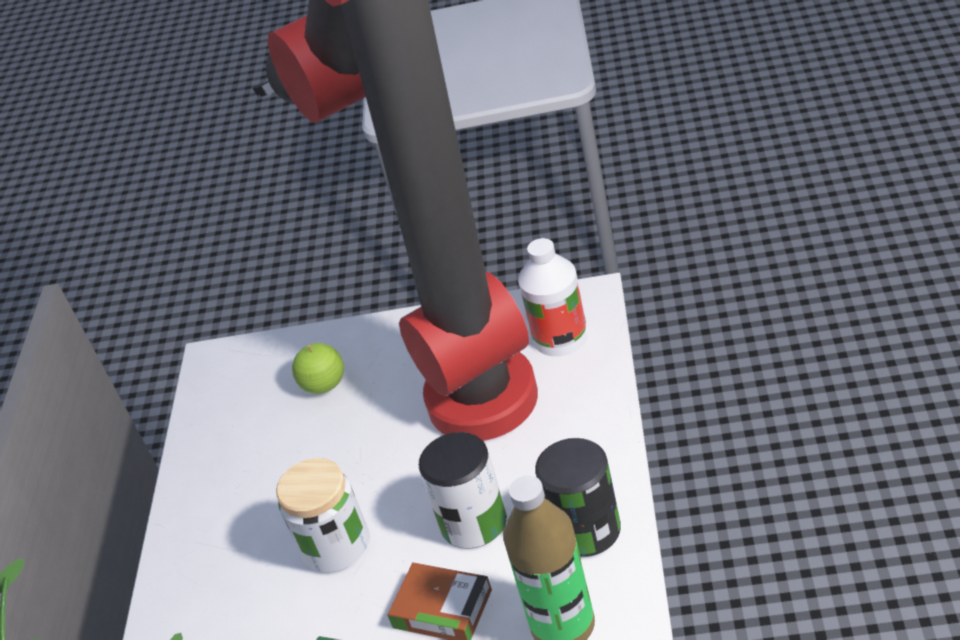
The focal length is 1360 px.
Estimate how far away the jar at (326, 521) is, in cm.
146.6
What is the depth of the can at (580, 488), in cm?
142.9
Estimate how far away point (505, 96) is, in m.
2.514
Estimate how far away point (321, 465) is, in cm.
143.2
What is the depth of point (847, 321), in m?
2.559
